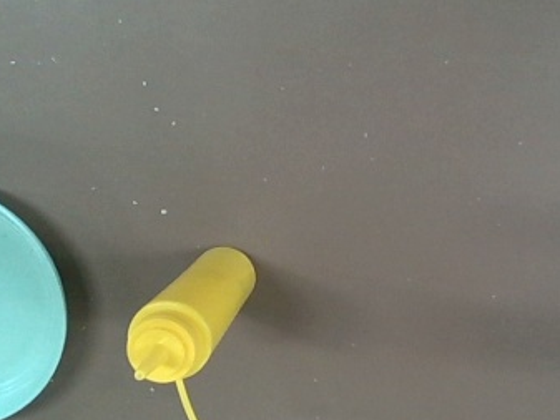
| depth at the spot at pixel (329, 369) | 51 cm |
| the spot at pixel (15, 110) depth estimate | 51 cm |
| camera distance difference the spot at pixel (339, 63) vs the yellow bottle near (190, 319) | 9 cm |
| range the yellow bottle near (190, 319) to the spot at pixel (329, 369) | 17 cm |
